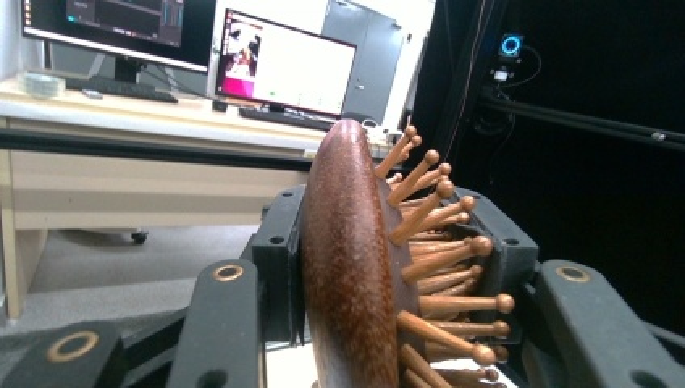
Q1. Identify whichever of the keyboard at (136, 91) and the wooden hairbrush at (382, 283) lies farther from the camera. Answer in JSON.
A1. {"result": "keyboard"}

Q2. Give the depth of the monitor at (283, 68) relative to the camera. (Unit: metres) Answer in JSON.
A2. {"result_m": 1.59}

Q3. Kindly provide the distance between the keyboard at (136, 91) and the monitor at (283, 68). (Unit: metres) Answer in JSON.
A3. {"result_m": 0.61}

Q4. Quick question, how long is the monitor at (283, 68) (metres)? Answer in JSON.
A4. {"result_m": 0.60}

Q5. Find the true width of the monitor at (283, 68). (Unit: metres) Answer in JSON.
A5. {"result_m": 0.36}

